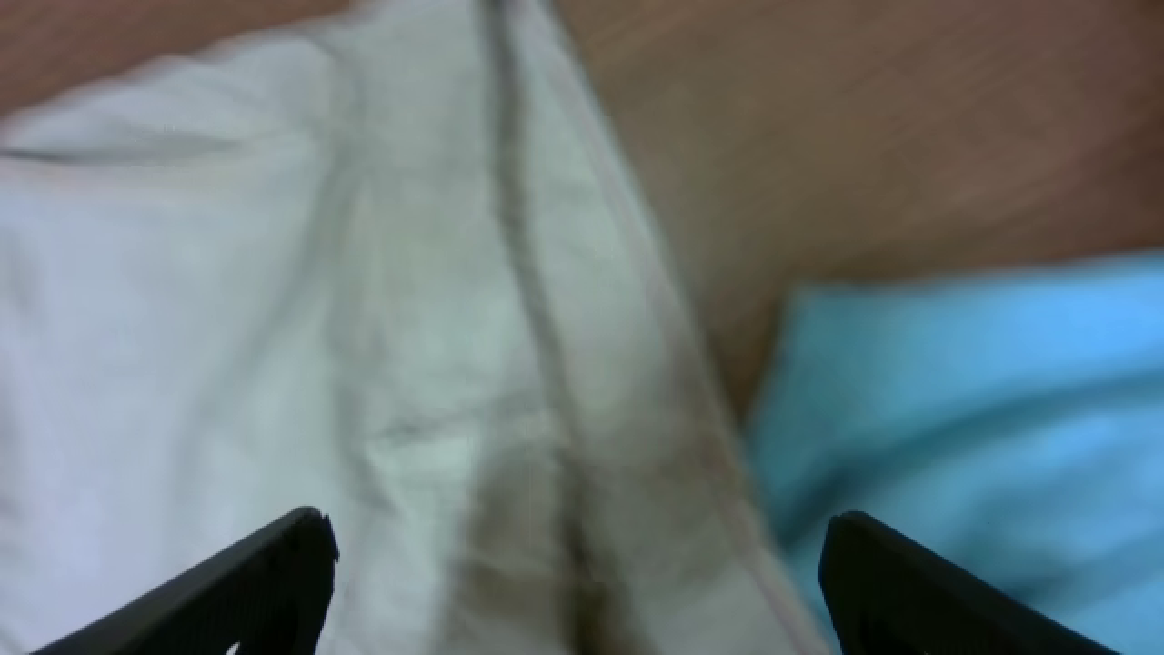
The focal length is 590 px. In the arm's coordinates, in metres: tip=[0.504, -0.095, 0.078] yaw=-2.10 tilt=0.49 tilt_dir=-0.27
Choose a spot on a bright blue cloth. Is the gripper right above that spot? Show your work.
Bright blue cloth: pixel (959, 417)
Going straight down, the gripper lands at: (614, 453)
Error right in the image ≈ 0.092 m
Error up in the image ≈ 0.013 m
Image right, in the arm's axes = (cos(yaw), sin(yaw)) = (cos(-2.10), sin(-2.10)) = (-0.505, -0.863)
Image up, in the arm's axes = (-sin(yaw), cos(yaw)) = (0.863, -0.505)
Move = error right · image right + error up · image up = 0.092 · (-0.505, -0.863) + 0.013 · (0.863, -0.505) = (-0.035, -0.086) m
Goal = tip + move = (0.504, -0.095) + (-0.035, -0.086) = (0.469, -0.181) m
Distance to move = √((-0.035)² + (-0.086)²) = 0.093 m
Lined up (within 0.02 m)? 0.093 ≥ 0.02, so no
